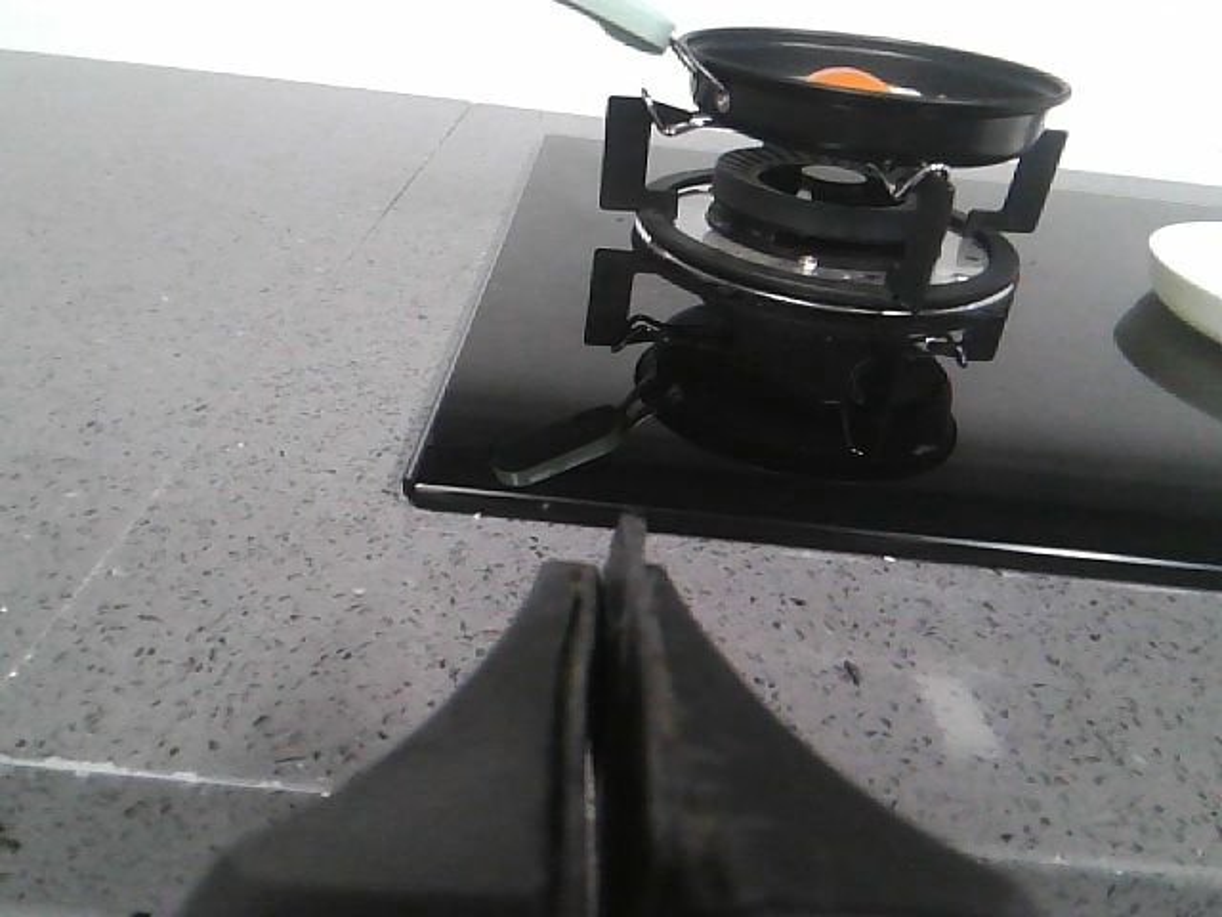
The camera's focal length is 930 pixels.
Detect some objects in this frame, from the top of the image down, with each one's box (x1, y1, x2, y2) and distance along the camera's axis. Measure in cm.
1. black frying pan: [561, 0, 1069, 166]; 33.5 cm
2. orange object: [804, 67, 892, 92]; 40.4 cm

